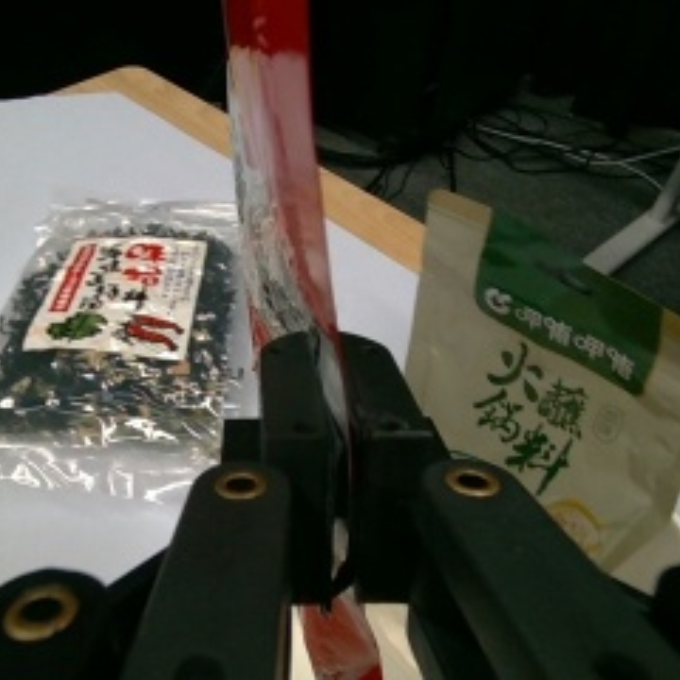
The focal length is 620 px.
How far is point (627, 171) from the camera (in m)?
1.776
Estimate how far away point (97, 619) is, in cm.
5.5
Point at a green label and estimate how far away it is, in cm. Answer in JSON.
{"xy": [568, 304], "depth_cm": 22.2}
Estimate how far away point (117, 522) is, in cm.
33.0
